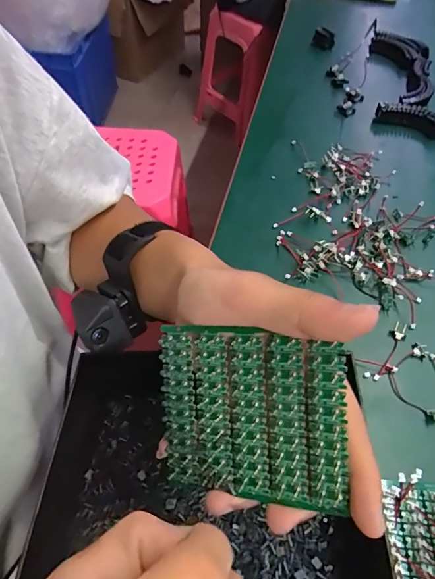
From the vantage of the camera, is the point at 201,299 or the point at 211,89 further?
the point at 211,89

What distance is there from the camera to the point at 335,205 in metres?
0.490

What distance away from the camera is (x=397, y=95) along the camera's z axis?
2.254 feet

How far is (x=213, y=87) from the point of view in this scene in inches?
68.71

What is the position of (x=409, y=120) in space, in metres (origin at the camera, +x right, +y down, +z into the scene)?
(0.279, -0.246, 0.594)

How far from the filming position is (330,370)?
175mm

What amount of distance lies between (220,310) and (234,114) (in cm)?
168.7

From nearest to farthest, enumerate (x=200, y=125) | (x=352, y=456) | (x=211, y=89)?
(x=352, y=456)
(x=211, y=89)
(x=200, y=125)

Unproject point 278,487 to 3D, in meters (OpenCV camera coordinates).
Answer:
(0.028, 0.091, 0.188)

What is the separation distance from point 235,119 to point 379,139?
122.1 centimetres

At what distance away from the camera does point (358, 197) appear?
19.48 inches

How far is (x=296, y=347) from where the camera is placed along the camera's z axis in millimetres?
180

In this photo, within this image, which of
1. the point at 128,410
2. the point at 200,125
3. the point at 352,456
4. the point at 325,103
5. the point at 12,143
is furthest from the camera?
the point at 200,125

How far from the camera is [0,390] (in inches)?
9.90

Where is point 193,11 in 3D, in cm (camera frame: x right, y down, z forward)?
(-13.2, -153.0, 224.6)

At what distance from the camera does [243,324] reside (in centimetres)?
18.3

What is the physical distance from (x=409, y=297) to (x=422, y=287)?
2.6cm

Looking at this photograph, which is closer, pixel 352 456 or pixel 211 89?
pixel 352 456

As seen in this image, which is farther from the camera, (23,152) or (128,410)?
(128,410)

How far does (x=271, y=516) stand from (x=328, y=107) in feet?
2.009

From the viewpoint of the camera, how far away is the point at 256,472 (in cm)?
19.2

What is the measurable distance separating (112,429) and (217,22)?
1.686 meters

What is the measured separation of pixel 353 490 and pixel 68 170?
252mm
